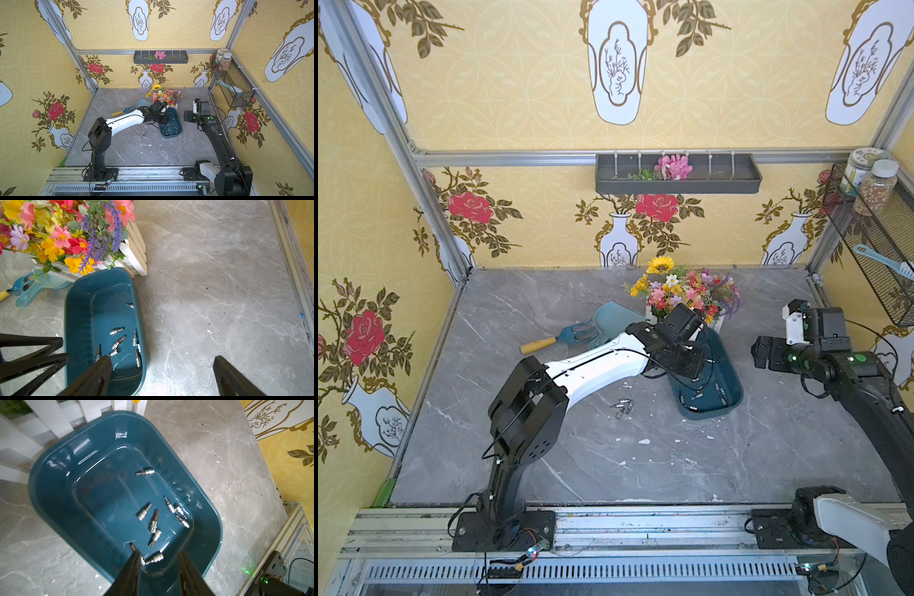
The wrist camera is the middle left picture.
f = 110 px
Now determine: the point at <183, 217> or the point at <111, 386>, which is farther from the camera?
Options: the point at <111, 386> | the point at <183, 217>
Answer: the point at <183, 217>
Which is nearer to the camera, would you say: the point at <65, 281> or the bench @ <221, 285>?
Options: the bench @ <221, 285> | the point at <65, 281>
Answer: the bench @ <221, 285>
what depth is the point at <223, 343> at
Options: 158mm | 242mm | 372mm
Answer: 242mm
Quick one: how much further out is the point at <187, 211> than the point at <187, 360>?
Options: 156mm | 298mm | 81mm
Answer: 81mm
